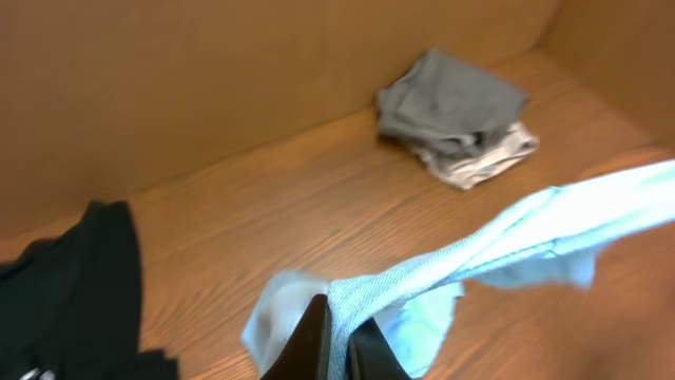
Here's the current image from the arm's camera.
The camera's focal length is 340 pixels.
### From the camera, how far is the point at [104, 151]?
56.6 cm

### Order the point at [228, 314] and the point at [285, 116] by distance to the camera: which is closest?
the point at [228, 314]

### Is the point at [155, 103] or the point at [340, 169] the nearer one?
the point at [155, 103]

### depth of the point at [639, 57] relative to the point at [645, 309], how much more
16.9 cm

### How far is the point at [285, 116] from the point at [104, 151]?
32.7 cm

